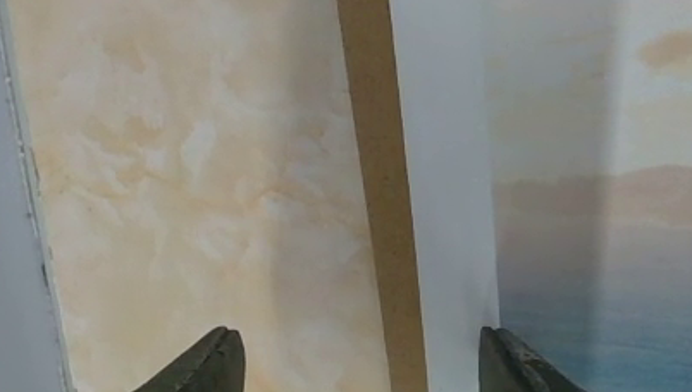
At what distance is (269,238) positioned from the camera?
0.171 meters

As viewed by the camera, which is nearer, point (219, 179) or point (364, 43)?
point (364, 43)

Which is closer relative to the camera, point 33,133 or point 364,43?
point 364,43

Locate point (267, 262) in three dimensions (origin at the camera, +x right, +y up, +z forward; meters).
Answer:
(-0.018, -0.016, 0.173)

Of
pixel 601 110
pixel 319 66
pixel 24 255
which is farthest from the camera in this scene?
pixel 24 255

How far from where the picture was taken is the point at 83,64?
0.599ft

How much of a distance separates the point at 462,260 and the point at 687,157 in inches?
1.83

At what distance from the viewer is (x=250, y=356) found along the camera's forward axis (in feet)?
0.600

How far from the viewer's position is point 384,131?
0.151 m

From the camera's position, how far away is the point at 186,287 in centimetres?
18.7

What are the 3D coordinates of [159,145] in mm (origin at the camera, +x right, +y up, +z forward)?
(-44, 12, 179)

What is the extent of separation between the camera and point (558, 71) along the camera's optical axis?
13.2 cm

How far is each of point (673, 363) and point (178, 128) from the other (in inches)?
4.62

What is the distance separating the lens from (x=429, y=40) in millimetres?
142

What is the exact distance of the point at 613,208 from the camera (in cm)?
13.4

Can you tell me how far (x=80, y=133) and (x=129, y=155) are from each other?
1.6cm

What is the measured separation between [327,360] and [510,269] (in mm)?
51

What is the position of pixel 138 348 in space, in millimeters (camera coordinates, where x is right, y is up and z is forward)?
(-56, -41, 200)

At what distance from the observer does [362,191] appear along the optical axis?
15.7 cm

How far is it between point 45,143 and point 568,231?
13.4 centimetres

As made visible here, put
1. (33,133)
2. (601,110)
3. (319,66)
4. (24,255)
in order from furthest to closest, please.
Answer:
(24,255)
(33,133)
(319,66)
(601,110)
